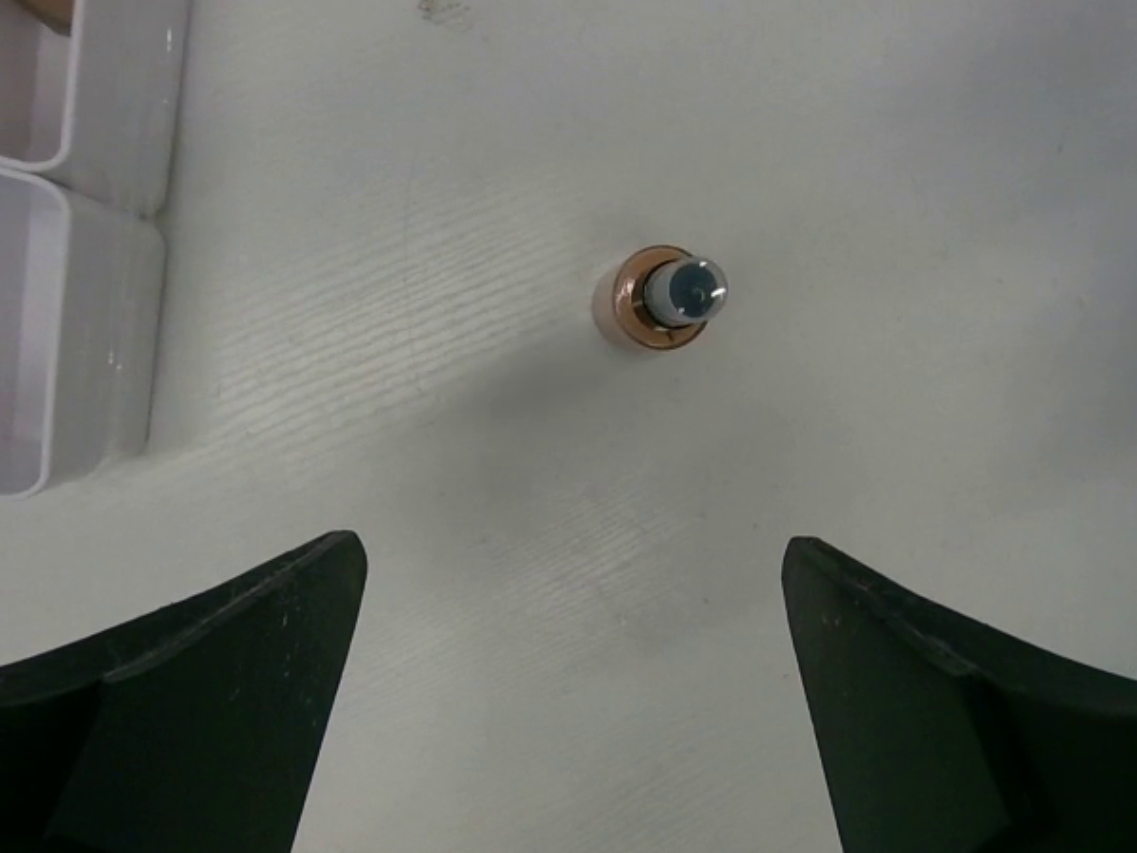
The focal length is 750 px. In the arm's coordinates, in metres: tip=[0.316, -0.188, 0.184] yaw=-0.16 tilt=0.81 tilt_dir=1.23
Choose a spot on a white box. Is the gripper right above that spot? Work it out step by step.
White box: pixel (82, 263)
Where the gripper would land: (516, 467)
Offset right in the image ≈ -0.132 m
Offset up in the image ≈ 0.069 m
Image right, in the arm's axes = (cos(yaw), sin(yaw)) = (cos(-0.16), sin(-0.16)) = (0.987, -0.159)
Image up, in the arm's axes = (-sin(yaw), cos(yaw)) = (0.159, 0.987)
Move = offset right · image right + offset up · image up = -0.132 · (0.987, -0.159) + 0.069 · (0.159, 0.987) = (-0.119, 0.089) m
Goal = tip + move = (0.316, -0.188) + (-0.119, 0.089) = (0.197, -0.099) m
Length of the move = √((-0.119)² + 0.089²) = 0.149 m
Lined up (within 0.02 m)? 0.149 ≥ 0.02, so no
